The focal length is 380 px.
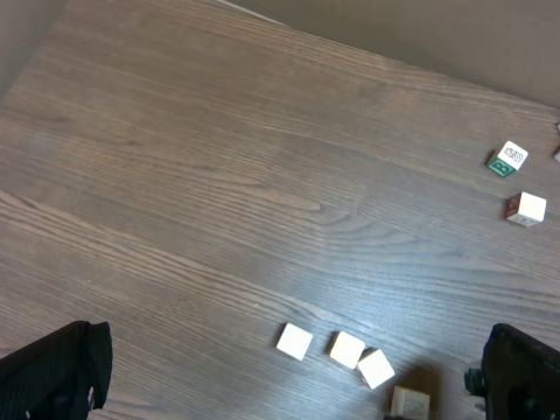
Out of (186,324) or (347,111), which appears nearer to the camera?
(186,324)

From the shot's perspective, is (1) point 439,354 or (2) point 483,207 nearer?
(1) point 439,354

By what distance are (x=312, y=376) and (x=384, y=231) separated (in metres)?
0.193

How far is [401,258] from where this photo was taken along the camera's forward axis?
466 mm

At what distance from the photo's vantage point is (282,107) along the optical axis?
52.9 centimetres

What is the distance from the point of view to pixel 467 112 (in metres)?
0.530

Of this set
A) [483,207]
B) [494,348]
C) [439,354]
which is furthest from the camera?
[483,207]

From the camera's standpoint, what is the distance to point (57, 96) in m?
0.532

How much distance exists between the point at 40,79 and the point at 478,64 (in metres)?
0.621

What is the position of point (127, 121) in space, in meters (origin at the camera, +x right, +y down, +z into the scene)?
(-0.209, -0.121, 0.520)

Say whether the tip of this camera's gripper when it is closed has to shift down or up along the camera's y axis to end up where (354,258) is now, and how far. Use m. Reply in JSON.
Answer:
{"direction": "down", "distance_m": 0.026}

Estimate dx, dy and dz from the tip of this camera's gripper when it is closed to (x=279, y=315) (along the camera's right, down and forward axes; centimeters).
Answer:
(0.0, 9.0, 35.0)

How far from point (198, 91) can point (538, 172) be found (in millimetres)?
477

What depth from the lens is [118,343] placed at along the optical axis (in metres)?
0.434

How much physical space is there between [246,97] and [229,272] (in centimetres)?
24.5

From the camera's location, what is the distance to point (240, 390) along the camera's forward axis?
1.379 ft

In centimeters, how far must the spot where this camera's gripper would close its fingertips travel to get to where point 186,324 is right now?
37.6

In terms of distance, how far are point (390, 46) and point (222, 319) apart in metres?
0.448

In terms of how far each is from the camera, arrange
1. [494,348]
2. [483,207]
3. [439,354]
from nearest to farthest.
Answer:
1. [494,348]
2. [439,354]
3. [483,207]

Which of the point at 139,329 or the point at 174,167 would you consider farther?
the point at 174,167

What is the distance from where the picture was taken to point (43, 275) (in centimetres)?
45.6

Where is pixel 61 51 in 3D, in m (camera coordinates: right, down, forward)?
(-0.320, -0.232, 0.554)

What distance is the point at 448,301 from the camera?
451 mm

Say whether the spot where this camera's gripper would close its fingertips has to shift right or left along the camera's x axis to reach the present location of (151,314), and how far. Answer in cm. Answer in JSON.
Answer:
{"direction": "left", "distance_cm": 15.1}

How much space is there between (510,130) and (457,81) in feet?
0.332

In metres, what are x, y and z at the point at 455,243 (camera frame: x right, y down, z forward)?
(0.221, 0.042, 0.473)

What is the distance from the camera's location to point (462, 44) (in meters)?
0.506
